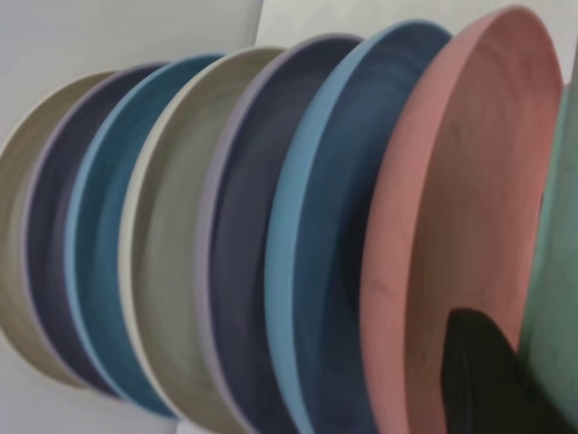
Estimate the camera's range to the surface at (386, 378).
Close to 15.6 centimetres.
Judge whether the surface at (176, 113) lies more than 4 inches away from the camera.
Yes.
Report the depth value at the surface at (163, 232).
Estimated at 24.8 centimetres.
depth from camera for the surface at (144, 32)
Looks like 43.6 centimetres.
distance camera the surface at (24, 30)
36.9 centimetres, roughly.
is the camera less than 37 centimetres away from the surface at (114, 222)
Yes.
